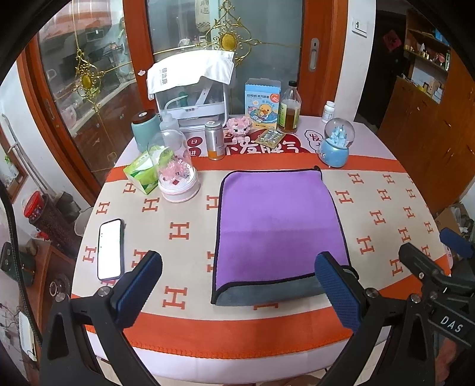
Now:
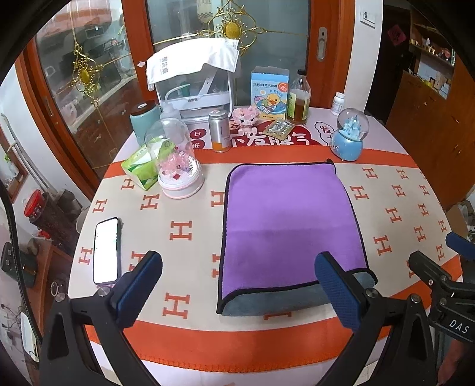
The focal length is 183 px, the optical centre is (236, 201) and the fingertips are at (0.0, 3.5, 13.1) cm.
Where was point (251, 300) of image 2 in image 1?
[241, 292]
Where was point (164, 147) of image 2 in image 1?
[163, 154]
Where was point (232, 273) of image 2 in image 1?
[225, 268]
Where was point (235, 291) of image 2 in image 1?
[227, 284]
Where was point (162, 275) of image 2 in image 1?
[162, 275]
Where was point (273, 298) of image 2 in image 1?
[261, 291]
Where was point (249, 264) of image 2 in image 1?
[239, 260]
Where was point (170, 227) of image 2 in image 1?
[170, 228]
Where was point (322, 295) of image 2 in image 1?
[307, 289]
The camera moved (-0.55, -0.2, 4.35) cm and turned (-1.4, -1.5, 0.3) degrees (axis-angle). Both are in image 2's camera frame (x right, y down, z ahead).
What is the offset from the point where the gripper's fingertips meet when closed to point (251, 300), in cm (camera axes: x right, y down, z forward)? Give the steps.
Same point in image 1: (241, 292)
Lens distortion: too large to triangulate
Depth by eye ≈ 25.7 cm
Right of the camera ≈ 2.3 cm
Down from the camera ≈ 15.7 cm
Offset = (right, down, depth) - fingertips = (2.3, 15.7, 25.7) - (0.0, 3.5, 13.1) = (2.3, 12.2, 12.6) cm
Between the fingers? no
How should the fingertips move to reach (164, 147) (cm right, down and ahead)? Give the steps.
Same point in image 1: (163, 154)
Lens distortion: small
Without the rotation = (163, 154) rotated by (1.4, 1.5, -0.3) degrees = (168, 150)
Disparity in x = 168 - 164 = 4 px, too small to triangulate
Depth by eye ≈ 31.9 cm
Right of the camera ≈ -13.6 cm
Down from the camera ≈ -10.2 cm
Offset = (right, down, depth) - fingertips = (-13.6, -10.2, 31.9) - (0.0, 3.5, 13.1) = (-13.6, -13.7, 18.8) cm
Between the fingers? no
